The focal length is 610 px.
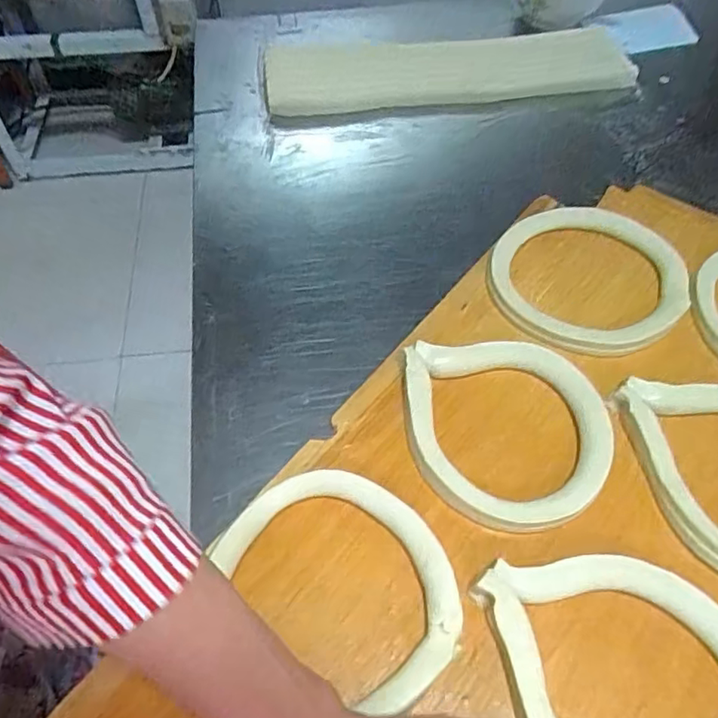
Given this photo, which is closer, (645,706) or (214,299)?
(645,706)

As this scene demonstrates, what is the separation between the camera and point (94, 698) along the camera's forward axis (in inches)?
14.37

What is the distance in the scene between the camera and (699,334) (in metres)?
0.548

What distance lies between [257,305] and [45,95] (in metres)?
2.036

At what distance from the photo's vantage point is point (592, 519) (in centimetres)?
44.4

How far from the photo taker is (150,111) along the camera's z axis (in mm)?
1965

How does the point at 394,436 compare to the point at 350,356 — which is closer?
the point at 394,436

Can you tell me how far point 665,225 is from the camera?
0.640 metres

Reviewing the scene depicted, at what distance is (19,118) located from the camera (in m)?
2.139

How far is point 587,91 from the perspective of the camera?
831 mm

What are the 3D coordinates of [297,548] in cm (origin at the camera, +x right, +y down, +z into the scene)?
(-4.3, 13.2, 42.4)

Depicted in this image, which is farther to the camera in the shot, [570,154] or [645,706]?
[570,154]

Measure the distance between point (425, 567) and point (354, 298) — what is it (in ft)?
0.845

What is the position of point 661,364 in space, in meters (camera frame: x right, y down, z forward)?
(0.266, 0.005, 0.534)

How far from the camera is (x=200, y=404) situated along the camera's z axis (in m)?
0.494

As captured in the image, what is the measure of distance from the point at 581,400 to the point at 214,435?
0.295 meters

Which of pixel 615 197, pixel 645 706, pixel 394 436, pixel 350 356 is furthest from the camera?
pixel 615 197

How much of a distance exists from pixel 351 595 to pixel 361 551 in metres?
0.029

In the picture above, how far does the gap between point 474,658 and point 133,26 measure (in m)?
1.784

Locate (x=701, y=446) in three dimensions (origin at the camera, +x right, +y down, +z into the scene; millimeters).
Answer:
(270, 69, 480)

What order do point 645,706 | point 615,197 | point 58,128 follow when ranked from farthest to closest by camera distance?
1. point 58,128
2. point 615,197
3. point 645,706

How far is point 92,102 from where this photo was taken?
2069 millimetres

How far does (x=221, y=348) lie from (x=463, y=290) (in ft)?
0.765
